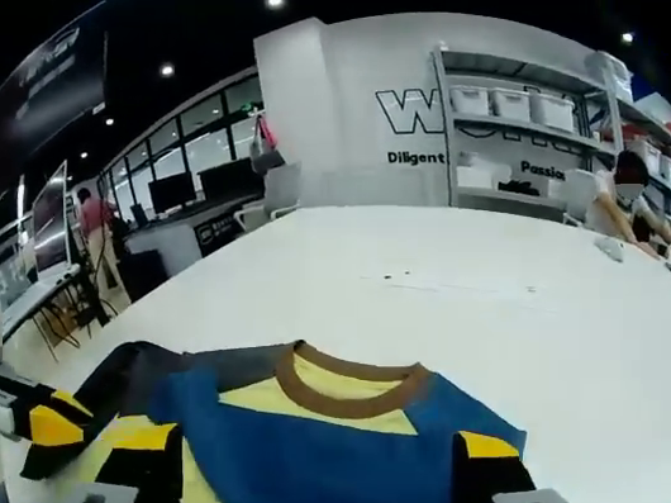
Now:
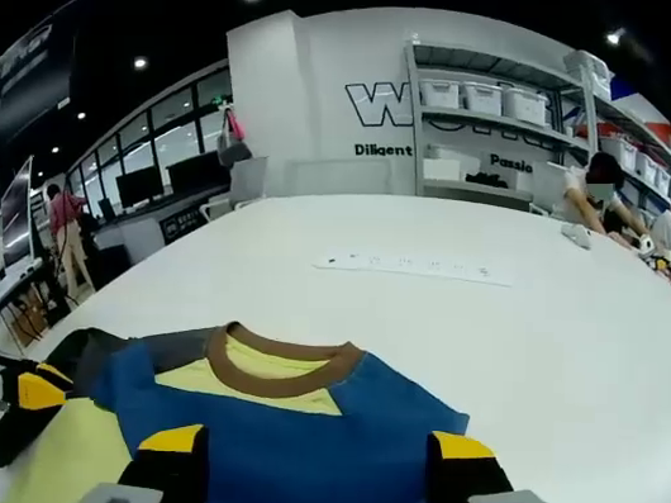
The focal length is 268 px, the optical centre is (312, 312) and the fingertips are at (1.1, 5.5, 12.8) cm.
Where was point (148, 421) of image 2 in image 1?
[212, 439]
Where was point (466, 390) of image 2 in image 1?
[522, 408]
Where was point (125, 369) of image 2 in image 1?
[186, 387]
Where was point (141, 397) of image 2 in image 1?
[203, 415]
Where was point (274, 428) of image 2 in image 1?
[346, 446]
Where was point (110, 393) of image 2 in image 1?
[169, 411]
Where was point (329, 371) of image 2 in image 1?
[403, 392]
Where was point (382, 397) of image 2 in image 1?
[453, 416]
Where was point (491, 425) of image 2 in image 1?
[543, 440]
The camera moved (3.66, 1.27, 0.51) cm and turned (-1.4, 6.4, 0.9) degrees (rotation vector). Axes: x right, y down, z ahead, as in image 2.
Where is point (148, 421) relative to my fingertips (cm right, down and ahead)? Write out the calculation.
Same point in image 1: (212, 439)
Lens distortion: too large to triangulate
Depth by eye ≈ 15.9 cm
Right of the camera ≈ -12.2 cm
Down from the camera ≈ 8.1 cm
Offset = (right, down, depth) − fingertips = (-12.2, 8.1, 15.9) − (1.1, 5.5, 12.8) = (-13.3, 2.6, 3.1) cm
Between the fingers? no
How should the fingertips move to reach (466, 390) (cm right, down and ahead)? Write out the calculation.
Same point in image 1: (522, 408)
Lens distortion: too large to triangulate
Depth by eye ≈ 17.3 cm
Right of the camera ≈ 11.7 cm
Down from the camera ≈ 6.0 cm
Offset = (right, down, depth) − fingertips = (11.7, 6.0, 17.3) − (1.1, 5.5, 12.8) = (10.6, 0.5, 4.5) cm
Between the fingers? no
